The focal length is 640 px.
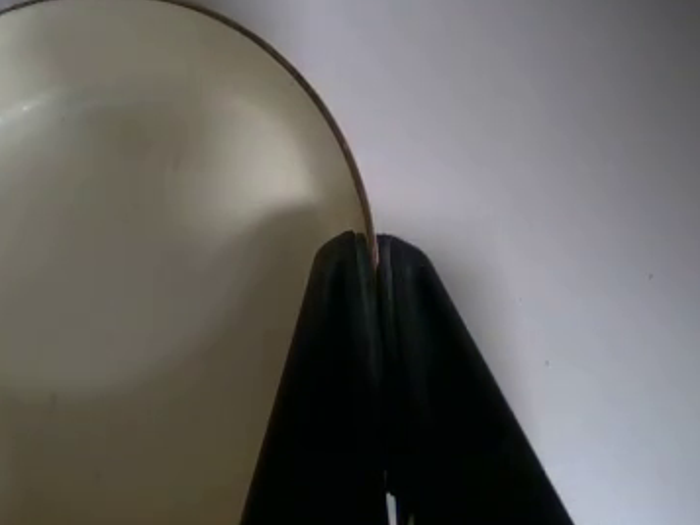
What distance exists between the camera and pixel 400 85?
0.591 ft

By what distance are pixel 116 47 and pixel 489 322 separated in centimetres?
11.9

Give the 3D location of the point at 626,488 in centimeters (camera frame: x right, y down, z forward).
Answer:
(6.4, 5.3, 15.1)

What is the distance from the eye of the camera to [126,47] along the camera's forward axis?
0.166 m

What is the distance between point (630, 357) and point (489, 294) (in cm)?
3.6

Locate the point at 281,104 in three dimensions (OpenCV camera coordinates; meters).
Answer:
(-0.017, -0.039, 0.161)

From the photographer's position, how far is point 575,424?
0.507 feet

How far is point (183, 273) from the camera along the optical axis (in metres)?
0.176

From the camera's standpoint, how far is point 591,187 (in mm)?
168

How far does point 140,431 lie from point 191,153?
77 millimetres

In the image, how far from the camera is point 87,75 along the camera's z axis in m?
0.172

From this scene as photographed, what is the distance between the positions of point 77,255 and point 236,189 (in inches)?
1.97

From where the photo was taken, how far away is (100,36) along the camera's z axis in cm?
16.5

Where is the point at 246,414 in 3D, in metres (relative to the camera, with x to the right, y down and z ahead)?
(-0.027, 0.040, 0.167)

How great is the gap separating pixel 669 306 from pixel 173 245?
128mm

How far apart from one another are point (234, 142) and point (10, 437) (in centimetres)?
10.1

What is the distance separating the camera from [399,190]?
172mm

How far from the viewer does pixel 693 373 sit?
0.154 m
